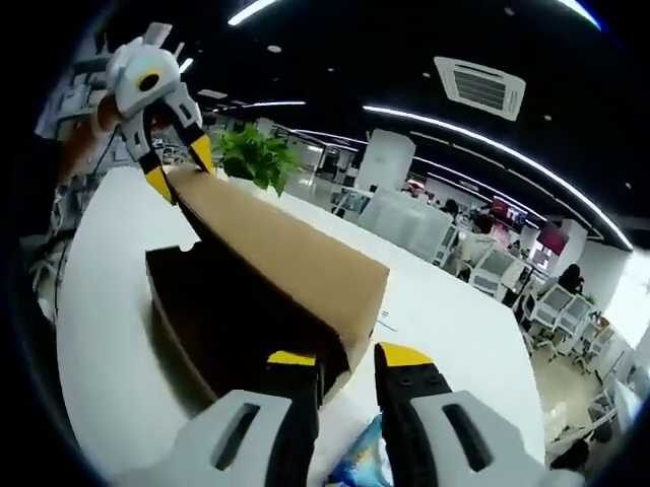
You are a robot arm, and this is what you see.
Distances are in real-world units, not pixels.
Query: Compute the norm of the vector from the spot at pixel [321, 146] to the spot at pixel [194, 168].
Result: 5.762m.
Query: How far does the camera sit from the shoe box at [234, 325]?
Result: 0.257m.
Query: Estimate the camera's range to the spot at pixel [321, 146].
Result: 5.301m.
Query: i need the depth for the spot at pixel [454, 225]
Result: 2.352m.
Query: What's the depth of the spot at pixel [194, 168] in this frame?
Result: 0.195m.
